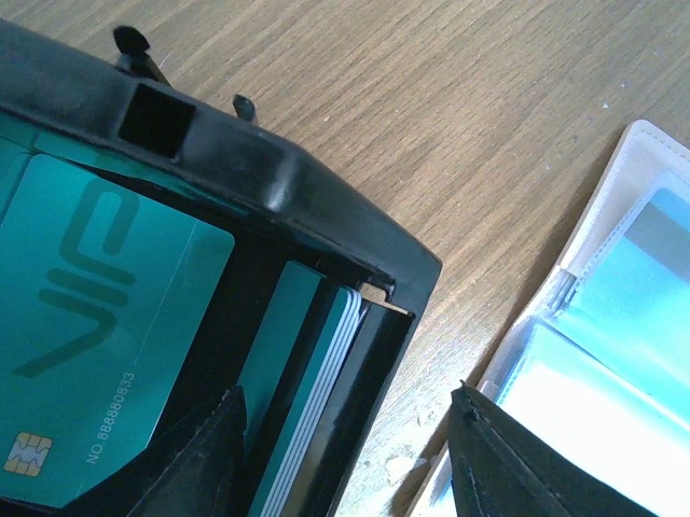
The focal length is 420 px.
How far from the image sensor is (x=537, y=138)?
13.7cm

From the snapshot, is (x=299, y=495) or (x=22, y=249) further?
(x=22, y=249)

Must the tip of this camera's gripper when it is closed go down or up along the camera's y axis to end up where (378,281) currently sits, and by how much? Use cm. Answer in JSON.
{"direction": "up", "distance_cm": 3.0}

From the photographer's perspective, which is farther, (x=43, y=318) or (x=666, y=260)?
(x=666, y=260)

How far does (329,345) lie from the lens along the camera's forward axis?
3.01 inches

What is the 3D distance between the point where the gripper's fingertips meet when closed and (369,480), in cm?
5.5

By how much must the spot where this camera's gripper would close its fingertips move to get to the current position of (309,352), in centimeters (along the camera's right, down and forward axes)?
(-0.7, -1.7, -1.3)

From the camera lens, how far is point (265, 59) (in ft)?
0.412

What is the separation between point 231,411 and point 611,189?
0.132 meters

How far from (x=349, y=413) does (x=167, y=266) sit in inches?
2.47

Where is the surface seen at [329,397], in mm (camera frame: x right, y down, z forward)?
(-3, 25, 80)

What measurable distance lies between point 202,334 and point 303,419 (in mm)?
54

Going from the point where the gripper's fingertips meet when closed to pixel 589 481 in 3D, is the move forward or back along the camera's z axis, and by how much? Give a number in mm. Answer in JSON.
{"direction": "back", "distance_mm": 40}

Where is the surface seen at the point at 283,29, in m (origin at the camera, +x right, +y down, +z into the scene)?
(-0.018, -0.070, 0.126)

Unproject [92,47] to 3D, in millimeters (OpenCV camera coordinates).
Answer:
(-72, -62, 119)

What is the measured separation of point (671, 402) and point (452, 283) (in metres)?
0.083

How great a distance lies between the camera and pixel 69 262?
0.109 metres

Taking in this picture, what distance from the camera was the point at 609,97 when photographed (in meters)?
0.140

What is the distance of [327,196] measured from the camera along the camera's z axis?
0.198 ft

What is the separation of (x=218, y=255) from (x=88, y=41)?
0.072 metres

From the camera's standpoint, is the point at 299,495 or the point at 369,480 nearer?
the point at 299,495

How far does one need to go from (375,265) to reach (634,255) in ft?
0.325

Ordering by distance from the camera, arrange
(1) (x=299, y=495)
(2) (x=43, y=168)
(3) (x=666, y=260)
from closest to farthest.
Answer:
(1) (x=299, y=495) < (2) (x=43, y=168) < (3) (x=666, y=260)

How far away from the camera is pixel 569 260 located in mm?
133

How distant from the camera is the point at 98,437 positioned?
0.114 metres

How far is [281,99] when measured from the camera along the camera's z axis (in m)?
0.127

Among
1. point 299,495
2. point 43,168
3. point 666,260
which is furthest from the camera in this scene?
point 666,260
